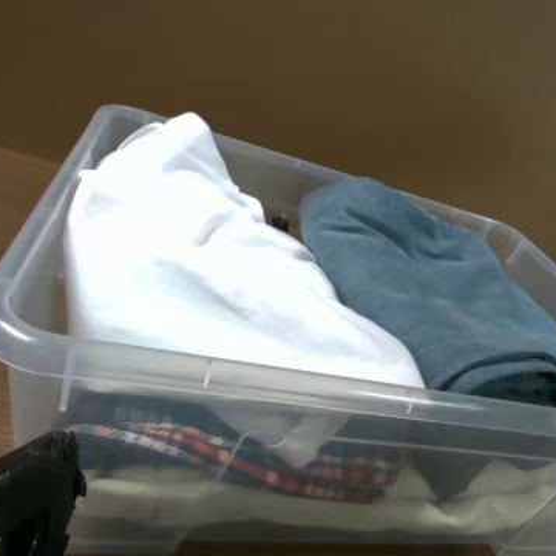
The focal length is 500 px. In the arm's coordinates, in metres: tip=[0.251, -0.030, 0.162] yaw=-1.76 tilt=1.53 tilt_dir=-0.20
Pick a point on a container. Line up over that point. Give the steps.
Container: at (138, 359)
Spot straight below the gripper: below the image
Error right in the image ~ -0.048 m
Error up in the image ~ 0.066 m
Image right, in the arm's axes = (cos(yaw), sin(yaw)) = (cos(-1.76), sin(-1.76)) = (-0.188, -0.982)
Image up, in the arm's axes = (-sin(yaw), cos(yaw)) = (0.982, -0.188)
Move = error right * image right + error up * image up = -0.048 * (-0.188, -0.982) + 0.066 * (0.982, -0.188) = (0.074, 0.035) m
Target = tip + move = (0.251, -0.030) + (0.074, 0.035) = (0.325, 0.005) m
Distance to move = sqrt(0.074**2 + 0.035**2) = 0.082 m
Already lined up (within 0.02 m)? 0.082 >= 0.02, so no
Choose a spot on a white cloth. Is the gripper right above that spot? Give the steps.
White cloth: at (184, 264)
Spot straight below the gripper: below the image
Error right in the image ~ -0.051 m
Error up in the image ~ 0.139 m
Image right, in the arm's axes = (cos(yaw), sin(yaw)) = (cos(-1.76), sin(-1.76)) = (-0.188, -0.982)
Image up, in the arm's axes = (-sin(yaw), cos(yaw)) = (0.982, -0.188)
Move = error right * image right + error up * image up = -0.051 * (-0.188, -0.982) + 0.139 * (0.982, -0.188) = (0.146, 0.024) m
Target = tip + move = (0.251, -0.030) + (0.146, 0.024) = (0.397, -0.006) m
Distance to move = sqrt(0.146**2 + 0.024**2) = 0.148 m
Lined up (within 0.02 m)? 0.148 >= 0.02, so no
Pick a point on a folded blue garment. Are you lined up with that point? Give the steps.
Folded blue garment: at (437, 294)
Spot straight below the gripper: below the image
Error right in the image ~ 0.103 m
Error up in the image ~ 0.225 m
Image right, in the arm's axes = (cos(yaw), sin(yaw)) = (cos(-1.76), sin(-1.76)) = (-0.188, -0.982)
Image up, in the arm's axes = (-sin(yaw), cos(yaw)) = (0.982, -0.188)
Move = error right * image right + error up * image up = 0.103 * (-0.188, -0.982) + 0.225 * (0.982, -0.188) = (0.202, -0.143) m
Target = tip + move = (0.251, -0.030) + (0.202, -0.143) = (0.453, -0.173) m
Distance to move = sqrt(0.202**2 + (-0.143)**2) = 0.247 m
Lined up (within 0.02 m)? 0.247 >= 0.02, so no
